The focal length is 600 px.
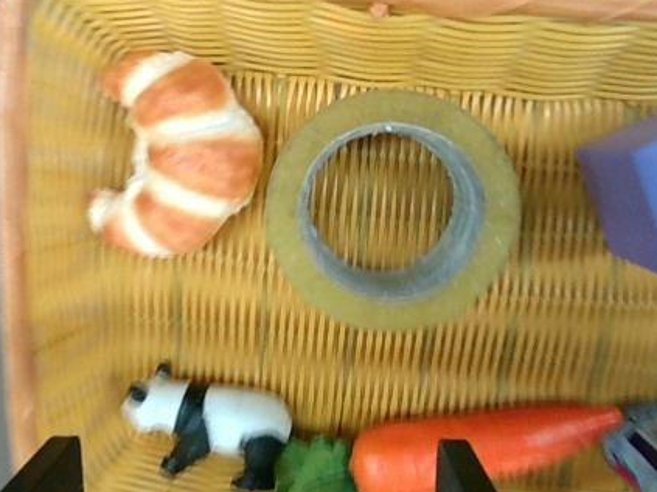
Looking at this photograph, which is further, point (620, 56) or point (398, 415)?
point (398, 415)

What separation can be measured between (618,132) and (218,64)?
0.203 m

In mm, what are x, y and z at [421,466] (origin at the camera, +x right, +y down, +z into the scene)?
(48, 114, 314)

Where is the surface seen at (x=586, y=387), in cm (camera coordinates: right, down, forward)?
(14.2, 7.8, 33.7)

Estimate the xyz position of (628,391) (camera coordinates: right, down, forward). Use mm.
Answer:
(164, 80, 338)

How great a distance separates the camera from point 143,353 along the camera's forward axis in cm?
33.5

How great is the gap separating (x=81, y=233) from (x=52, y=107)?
0.065 meters

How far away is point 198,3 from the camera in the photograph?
0.260 meters

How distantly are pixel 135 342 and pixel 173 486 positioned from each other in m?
0.081

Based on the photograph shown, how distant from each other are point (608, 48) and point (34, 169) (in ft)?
0.864

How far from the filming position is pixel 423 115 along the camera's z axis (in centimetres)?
26.5

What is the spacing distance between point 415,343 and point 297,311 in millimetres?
68

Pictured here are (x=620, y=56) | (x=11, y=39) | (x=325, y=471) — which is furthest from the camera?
(x=325, y=471)

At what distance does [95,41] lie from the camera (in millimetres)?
283

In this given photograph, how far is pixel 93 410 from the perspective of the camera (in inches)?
12.59

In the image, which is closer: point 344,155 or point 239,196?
point 239,196

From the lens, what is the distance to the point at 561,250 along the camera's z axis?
0.327 metres

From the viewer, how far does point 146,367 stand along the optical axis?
13.24 inches

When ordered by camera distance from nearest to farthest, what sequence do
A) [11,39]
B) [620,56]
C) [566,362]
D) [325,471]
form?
[11,39], [620,56], [325,471], [566,362]

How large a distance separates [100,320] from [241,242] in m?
0.088

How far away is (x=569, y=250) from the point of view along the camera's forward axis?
32.6 centimetres

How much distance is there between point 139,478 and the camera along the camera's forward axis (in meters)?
0.322

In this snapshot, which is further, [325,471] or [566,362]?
[566,362]
